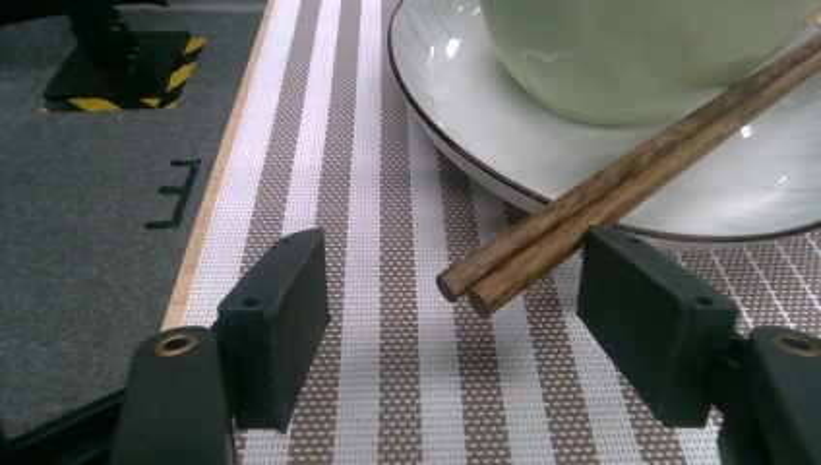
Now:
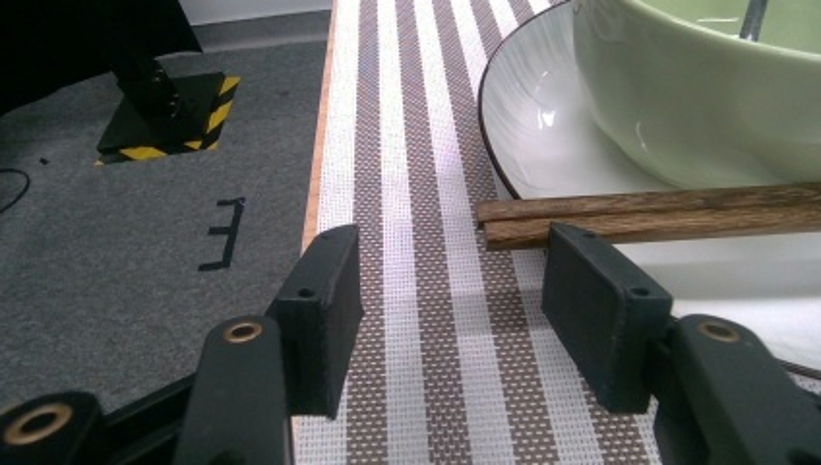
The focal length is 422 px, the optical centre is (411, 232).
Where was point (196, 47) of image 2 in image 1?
[162, 2]
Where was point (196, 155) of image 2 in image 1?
[153, 113]
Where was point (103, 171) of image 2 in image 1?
[48, 119]
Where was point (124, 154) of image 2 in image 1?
[74, 103]
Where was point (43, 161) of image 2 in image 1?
out of view
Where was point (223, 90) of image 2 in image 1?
[188, 49]
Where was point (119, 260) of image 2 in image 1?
[59, 211]
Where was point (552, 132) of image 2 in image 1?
[462, 64]
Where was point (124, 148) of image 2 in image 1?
[74, 97]
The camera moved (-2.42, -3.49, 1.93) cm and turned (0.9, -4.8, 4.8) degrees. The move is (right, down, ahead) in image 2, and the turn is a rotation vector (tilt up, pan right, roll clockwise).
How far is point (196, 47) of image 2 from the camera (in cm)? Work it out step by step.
Same point in image 1: (162, 2)
Lens distortion: small
With the camera's turn undone = (162, 2) rotated by (-0.9, 4.8, -4.8) degrees = (192, 40)
Shift in y = 40 - 47 = -7 px, too small to triangulate
Depth by eye ≈ 131.3 cm
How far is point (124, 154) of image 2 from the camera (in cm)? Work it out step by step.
Same point in image 1: (74, 103)
Lens distortion: small
With the camera's turn undone = (74, 103) rotated by (-0.9, 4.8, -4.8) degrees = (121, 143)
Shift in y = 143 - 154 = -11 px
Pixels from centre = 143 - 232 = -89 px
Depth = (focal length · move down - pixels from centre · move ahead) / shift = (422 · (-3.49) - (-89) · 1.93) / (-11) = (-1472.78 - (-171.77)) / (-11) = -1301.01 / (-11) = 118.3 cm
